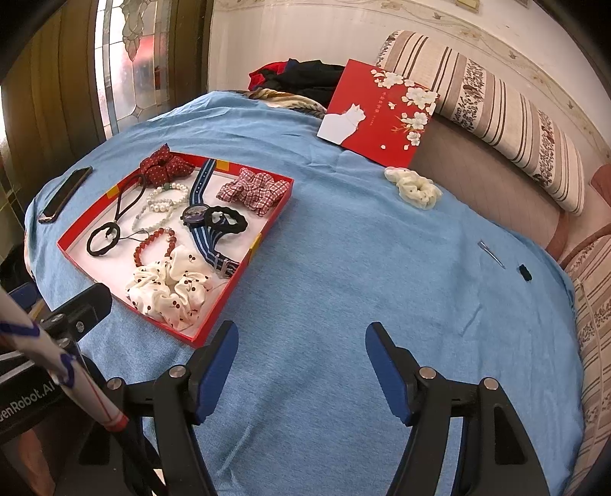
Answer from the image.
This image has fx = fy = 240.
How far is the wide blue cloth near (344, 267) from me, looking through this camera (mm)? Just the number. 285
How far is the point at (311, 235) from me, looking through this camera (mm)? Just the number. 308
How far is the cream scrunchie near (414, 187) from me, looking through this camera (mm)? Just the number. 404
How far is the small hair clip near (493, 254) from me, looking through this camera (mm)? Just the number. 371
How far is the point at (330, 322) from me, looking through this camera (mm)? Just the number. 236
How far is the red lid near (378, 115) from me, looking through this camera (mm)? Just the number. 440
